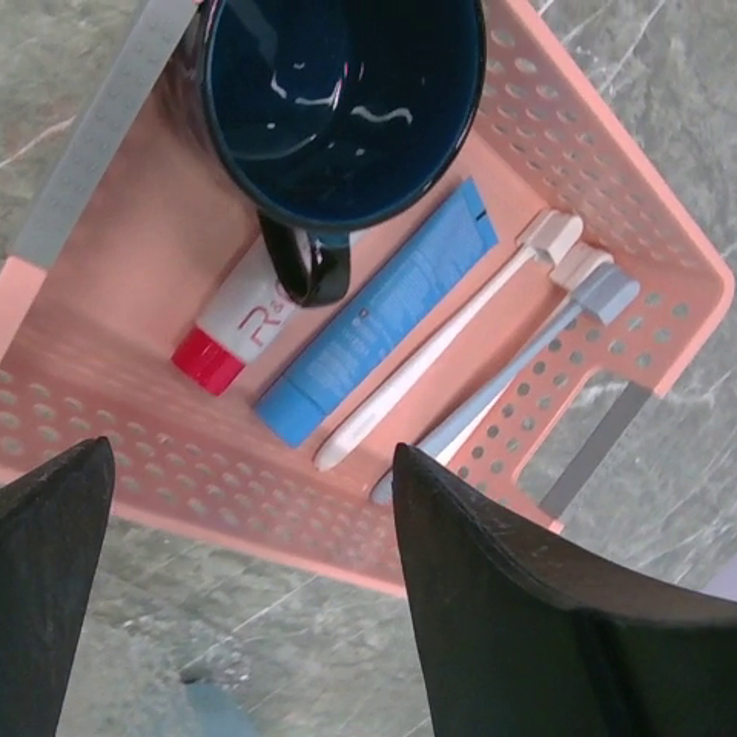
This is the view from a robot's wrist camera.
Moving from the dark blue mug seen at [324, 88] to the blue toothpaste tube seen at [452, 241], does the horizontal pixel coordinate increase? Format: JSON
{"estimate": "yes"}
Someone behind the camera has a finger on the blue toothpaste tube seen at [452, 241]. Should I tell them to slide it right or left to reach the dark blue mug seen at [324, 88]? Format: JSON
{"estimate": "left"}
